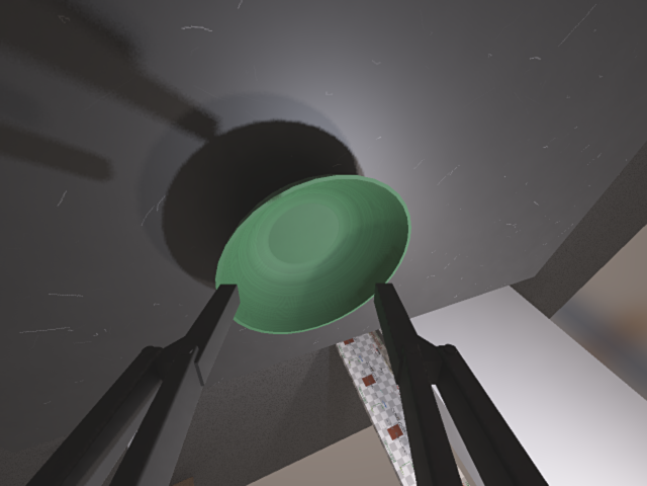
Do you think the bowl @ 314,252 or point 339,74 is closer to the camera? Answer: point 339,74
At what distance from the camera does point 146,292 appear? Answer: 9.9 inches
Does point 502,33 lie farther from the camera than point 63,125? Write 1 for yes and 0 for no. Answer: 1
